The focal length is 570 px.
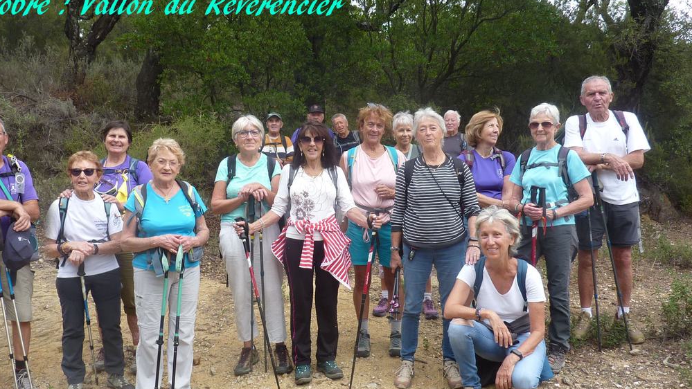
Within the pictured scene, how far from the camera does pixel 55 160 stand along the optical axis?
11.1 m

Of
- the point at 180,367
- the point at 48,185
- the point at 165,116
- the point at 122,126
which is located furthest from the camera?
the point at 165,116

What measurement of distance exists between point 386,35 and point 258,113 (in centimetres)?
397

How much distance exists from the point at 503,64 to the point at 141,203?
38.8 ft

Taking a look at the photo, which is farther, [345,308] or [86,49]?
[86,49]

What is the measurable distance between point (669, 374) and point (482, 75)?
11.0 m

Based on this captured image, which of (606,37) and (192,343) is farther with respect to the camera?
(606,37)

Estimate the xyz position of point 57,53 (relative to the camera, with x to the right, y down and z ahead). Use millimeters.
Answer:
(-7448, -3643, 14591)

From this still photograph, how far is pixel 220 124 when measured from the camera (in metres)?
10.4

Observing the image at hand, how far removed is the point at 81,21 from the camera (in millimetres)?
16086

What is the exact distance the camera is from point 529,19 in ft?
43.9

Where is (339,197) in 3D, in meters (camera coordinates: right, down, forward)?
(-0.05, 0.02, 4.49)

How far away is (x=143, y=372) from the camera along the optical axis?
3890 mm

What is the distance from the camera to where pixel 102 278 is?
4.11 meters

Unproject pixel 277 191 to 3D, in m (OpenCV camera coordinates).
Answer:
(-0.55, -0.02, 4.58)

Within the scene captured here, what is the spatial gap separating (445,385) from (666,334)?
2268 millimetres

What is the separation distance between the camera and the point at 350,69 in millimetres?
12200

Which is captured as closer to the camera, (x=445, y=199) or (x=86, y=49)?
(x=445, y=199)

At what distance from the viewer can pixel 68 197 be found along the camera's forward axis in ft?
13.5

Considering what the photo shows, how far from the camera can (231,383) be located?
4.53 m

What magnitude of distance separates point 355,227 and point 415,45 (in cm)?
960

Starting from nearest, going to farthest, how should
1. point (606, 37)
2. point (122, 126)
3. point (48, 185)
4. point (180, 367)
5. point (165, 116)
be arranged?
point (180, 367) < point (122, 126) < point (48, 185) < point (165, 116) < point (606, 37)

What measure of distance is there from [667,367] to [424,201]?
244 cm
